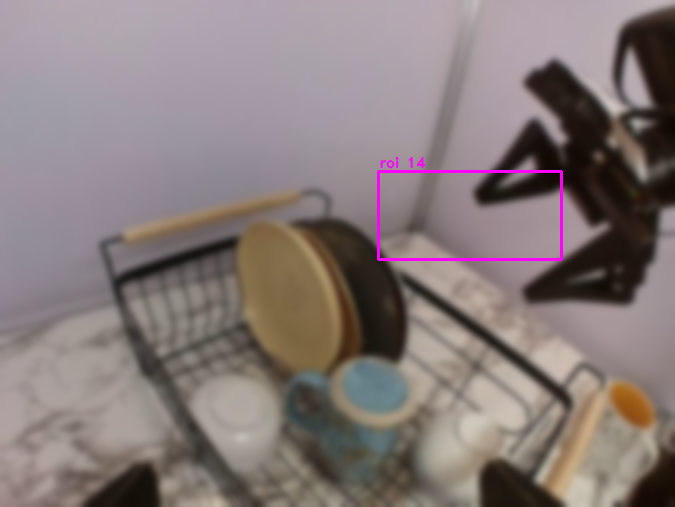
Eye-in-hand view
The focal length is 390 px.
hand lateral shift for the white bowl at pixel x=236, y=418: Left: 8.0 cm
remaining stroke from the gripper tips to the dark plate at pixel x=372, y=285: 31.8 cm
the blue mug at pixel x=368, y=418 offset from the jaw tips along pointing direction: 18.5 cm
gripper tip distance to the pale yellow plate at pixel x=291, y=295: 38.4 cm
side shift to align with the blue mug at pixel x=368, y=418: Right: 4.3 cm
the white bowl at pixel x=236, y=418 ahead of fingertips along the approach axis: 21.6 cm
